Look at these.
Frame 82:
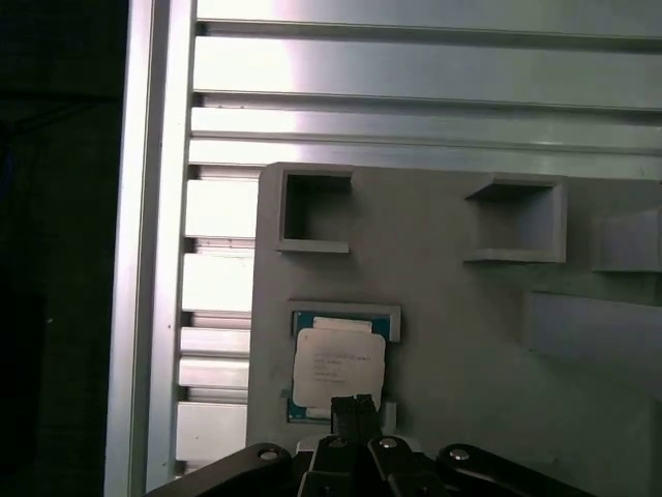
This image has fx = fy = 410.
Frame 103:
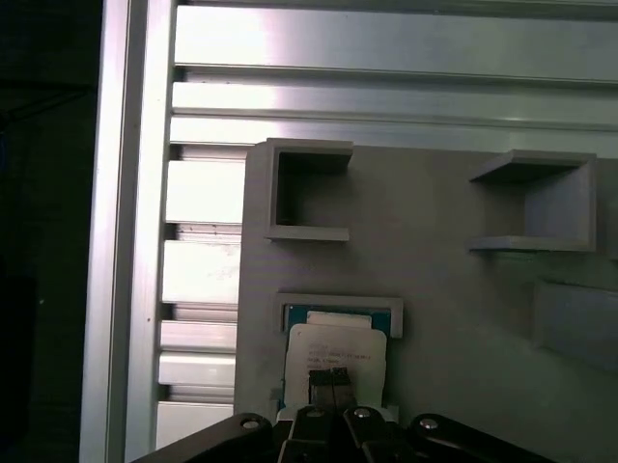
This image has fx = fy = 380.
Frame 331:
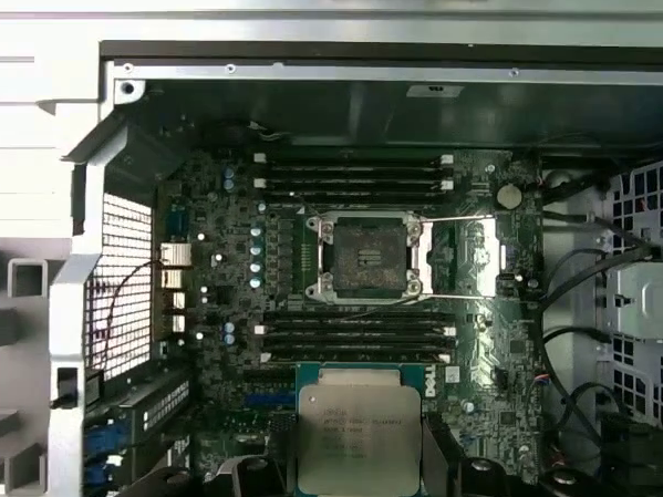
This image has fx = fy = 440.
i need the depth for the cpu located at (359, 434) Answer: 0.150 m
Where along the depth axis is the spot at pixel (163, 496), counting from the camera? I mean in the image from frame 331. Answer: 0.093 m
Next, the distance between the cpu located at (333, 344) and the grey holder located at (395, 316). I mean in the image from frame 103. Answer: 0.030 m
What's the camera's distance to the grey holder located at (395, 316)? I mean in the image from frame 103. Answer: 0.170 m
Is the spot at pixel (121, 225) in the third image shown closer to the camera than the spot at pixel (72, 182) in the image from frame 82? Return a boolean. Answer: true
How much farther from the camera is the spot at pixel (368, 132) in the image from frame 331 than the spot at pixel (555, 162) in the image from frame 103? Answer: 0.176 m
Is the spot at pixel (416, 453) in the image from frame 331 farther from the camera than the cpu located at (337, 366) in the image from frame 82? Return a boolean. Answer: false
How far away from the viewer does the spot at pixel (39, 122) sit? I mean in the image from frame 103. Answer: 1.034 m
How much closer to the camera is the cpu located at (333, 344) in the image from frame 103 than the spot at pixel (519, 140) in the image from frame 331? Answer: 0.167 m
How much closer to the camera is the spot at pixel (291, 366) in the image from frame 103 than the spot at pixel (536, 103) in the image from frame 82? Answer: 0.058 m
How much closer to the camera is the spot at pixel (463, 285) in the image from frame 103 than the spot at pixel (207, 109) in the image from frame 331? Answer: 0.088 m
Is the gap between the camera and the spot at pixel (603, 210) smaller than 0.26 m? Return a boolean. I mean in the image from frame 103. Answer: true
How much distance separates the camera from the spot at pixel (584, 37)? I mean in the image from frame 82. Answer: 0.225 m
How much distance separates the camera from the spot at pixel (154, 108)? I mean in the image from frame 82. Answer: 0.225 m
